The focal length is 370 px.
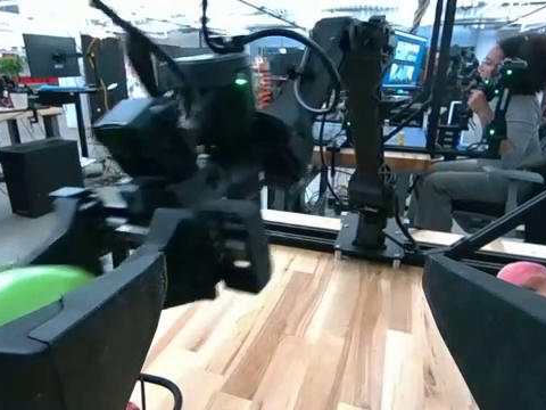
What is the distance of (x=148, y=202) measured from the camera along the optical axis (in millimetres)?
227

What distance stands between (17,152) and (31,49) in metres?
1.29

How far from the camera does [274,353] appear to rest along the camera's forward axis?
46.4cm

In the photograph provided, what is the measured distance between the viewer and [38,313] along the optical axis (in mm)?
67

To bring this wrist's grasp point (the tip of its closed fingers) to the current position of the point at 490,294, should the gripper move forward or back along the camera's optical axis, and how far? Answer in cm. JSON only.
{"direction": "back", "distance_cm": 3.0}

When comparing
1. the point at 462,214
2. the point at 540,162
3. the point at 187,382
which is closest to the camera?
the point at 187,382

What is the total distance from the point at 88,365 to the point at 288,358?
42.7cm

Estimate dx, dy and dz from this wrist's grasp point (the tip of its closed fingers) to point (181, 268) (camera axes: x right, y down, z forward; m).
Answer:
(-0.056, 0.012, 0.078)

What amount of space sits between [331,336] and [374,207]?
0.26 meters

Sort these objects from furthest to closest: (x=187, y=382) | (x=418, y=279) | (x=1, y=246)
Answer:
1. (x=1, y=246)
2. (x=418, y=279)
3. (x=187, y=382)

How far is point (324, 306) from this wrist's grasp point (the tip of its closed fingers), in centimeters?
47.5

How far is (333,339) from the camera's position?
490 millimetres

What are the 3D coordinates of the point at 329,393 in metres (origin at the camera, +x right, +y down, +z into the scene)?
(0.063, 0.210, 0.407)

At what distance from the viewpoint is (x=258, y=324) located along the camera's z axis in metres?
0.52

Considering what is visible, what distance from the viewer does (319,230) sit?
0.79 meters

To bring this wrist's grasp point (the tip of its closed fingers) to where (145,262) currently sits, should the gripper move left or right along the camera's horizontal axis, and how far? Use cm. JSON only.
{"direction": "left", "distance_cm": 4.2}

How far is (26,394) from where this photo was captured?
0.05 meters

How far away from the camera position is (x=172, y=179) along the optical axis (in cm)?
23.1

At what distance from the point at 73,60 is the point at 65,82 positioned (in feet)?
0.83

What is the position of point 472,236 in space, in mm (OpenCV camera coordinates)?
(350, 55, 647)

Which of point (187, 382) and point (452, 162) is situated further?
point (452, 162)

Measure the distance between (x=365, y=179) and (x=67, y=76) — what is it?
4194 mm

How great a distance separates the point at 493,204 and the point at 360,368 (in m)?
1.47

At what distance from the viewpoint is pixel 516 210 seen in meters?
0.61

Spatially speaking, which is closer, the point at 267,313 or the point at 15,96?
the point at 267,313

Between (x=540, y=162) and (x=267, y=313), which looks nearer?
(x=267, y=313)

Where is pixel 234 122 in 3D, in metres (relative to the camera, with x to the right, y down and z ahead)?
(-0.027, -0.058, 0.260)
